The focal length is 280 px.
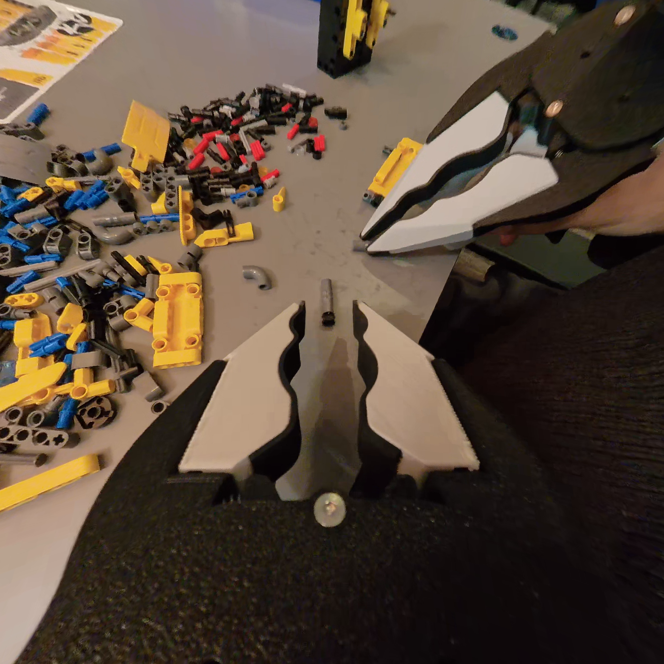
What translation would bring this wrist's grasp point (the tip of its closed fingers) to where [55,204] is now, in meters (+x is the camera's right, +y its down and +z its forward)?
(-0.173, -0.065, 0.022)

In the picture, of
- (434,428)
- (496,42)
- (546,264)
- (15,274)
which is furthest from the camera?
(496,42)

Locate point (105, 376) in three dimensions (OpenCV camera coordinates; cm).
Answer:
(-11.9, 2.4, 14.7)

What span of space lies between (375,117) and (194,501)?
315mm

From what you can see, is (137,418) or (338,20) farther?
(338,20)

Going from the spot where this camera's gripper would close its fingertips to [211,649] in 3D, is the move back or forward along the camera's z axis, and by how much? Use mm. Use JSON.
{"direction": "back", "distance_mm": 115}

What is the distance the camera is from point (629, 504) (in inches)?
4.25

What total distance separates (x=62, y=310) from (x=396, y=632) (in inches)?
7.87

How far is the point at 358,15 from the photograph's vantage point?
229 millimetres

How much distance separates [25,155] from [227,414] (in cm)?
23.3

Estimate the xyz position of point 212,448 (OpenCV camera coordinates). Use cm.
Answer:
(-2.9, 2.8, 6.7)

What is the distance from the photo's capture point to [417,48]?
0.31m

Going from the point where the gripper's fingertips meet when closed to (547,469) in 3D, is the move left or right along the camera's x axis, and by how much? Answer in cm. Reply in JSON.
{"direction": "right", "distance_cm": 10.5}

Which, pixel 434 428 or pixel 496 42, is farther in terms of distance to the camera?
pixel 496 42

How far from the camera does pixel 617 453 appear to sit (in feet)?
0.39

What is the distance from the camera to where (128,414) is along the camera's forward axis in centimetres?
14.1

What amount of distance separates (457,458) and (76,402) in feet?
0.56

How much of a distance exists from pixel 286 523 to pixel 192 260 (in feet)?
0.55

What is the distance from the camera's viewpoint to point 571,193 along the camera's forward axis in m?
0.13

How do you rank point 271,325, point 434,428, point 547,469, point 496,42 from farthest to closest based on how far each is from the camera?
point 496,42
point 547,469
point 271,325
point 434,428

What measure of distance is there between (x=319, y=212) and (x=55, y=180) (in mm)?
173

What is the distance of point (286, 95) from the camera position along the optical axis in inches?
9.66

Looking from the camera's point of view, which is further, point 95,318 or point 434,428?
point 95,318

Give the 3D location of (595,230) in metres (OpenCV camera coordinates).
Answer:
(0.171, -0.066, 0.181)

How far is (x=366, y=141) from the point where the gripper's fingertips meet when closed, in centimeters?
17.9

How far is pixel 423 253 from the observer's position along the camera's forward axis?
0.669 feet

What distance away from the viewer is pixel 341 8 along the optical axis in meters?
0.23
